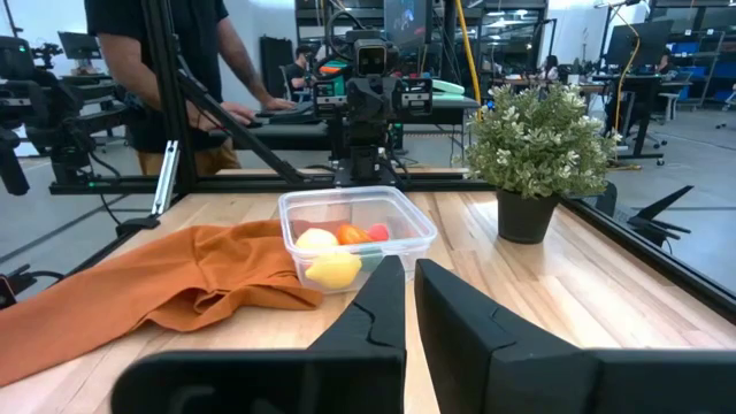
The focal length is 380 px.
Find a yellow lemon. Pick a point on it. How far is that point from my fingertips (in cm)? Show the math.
Where the fingertips would meet: pixel (400, 274), depth ≈ 10.9 cm
Yellow lemon: pixel (334, 270), depth ≈ 39.2 cm
Ahead = object depth - fingertip depth = 39.2 - 10.9 = 28.3 cm
Right of the fingertips ≈ -4.2 cm
Down from the fingertips ≈ 4.4 cm
Distance = sqrt(ahead^2 + right^2 + down^2) = sqrt(28.3^2 + (-4.2)^2 + 4.4^2) = 28.9 cm
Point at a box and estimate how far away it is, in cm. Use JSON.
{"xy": [361, 206], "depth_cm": 54.0}
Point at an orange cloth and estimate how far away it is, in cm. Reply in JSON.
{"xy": [213, 269], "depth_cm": 43.8}
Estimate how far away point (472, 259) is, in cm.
49.3
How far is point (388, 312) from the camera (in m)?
0.07
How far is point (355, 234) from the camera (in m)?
0.46
